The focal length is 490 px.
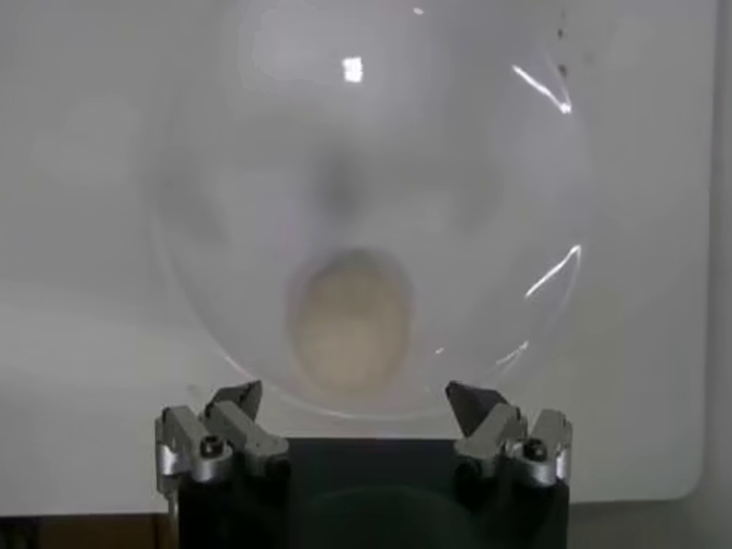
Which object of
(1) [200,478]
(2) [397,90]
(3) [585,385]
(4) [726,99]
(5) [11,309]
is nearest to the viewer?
(1) [200,478]

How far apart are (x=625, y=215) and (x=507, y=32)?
0.176m

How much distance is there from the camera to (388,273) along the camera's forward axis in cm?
36.1

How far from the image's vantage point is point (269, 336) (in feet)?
1.101

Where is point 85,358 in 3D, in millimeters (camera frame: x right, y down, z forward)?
(-185, 56, 309)

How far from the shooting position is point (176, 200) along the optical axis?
0.319 meters

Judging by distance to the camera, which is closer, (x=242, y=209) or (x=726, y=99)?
(x=242, y=209)

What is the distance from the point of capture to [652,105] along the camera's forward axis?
0.423m

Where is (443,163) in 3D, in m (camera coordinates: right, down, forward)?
(0.058, -0.084, 0.373)

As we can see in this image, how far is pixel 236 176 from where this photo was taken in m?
0.332

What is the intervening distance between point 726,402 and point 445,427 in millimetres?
241

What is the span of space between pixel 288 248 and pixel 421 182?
0.111m

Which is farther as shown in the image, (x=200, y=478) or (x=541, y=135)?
(x=541, y=135)

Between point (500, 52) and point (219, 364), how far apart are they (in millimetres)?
307

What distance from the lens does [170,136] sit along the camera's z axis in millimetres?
313

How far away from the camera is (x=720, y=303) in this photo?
0.431m

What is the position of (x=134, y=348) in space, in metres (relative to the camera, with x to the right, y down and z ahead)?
(-0.155, 0.049, 0.317)

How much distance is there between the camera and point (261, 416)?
337 mm

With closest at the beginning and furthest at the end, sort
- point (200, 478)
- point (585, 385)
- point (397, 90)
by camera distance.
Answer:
point (200, 478)
point (397, 90)
point (585, 385)

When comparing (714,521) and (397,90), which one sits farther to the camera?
(714,521)

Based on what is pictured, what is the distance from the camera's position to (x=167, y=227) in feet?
1.041

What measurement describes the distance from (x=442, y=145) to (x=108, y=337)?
0.274 meters

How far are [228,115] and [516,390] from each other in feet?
0.968
